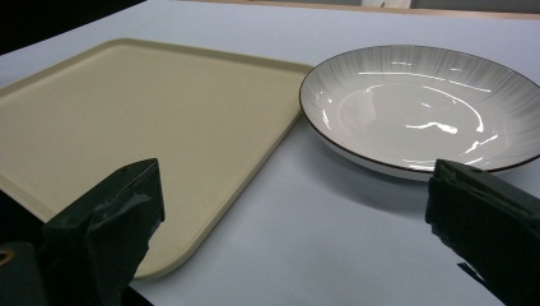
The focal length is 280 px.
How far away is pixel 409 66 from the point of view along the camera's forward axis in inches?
11.10

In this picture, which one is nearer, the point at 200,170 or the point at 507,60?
the point at 200,170

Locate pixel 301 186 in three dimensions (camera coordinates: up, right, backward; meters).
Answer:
(-0.025, 0.023, -0.205)

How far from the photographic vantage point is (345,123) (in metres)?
0.247

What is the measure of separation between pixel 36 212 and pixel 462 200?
256 millimetres

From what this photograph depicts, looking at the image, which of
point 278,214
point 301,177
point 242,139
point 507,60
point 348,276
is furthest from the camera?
point 507,60

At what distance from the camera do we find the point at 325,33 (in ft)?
1.342

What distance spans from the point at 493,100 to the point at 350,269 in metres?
0.199

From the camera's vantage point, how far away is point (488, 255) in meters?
0.067

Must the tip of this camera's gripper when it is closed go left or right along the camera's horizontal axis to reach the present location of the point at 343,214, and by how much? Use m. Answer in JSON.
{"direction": "right", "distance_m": 0.040}

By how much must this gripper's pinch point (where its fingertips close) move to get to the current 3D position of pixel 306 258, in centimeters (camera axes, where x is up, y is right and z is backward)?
(-5.7, 1.3, -5.3)

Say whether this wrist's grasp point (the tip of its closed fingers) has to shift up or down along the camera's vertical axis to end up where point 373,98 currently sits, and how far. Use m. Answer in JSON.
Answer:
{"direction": "up", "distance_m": 0.058}

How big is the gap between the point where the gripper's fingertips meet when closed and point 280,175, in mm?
104

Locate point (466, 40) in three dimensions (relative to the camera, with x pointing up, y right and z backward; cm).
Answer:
(14.3, 25.1, -35.0)

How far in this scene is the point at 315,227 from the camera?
0.590 ft

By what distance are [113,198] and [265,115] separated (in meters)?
0.214

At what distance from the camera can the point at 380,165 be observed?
0.172 m

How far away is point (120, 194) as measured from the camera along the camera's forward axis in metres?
0.067

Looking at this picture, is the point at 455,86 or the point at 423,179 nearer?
the point at 423,179

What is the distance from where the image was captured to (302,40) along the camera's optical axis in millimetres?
401

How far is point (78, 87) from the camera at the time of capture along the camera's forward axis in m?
0.359

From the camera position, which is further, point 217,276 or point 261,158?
point 261,158

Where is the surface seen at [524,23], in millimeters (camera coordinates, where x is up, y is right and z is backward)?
(172, 339, -367)

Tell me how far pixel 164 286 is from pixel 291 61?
260 millimetres

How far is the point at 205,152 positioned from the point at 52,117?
20.7 cm

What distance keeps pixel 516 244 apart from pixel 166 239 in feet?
0.570

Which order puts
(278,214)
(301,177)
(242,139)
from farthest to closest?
(242,139), (301,177), (278,214)
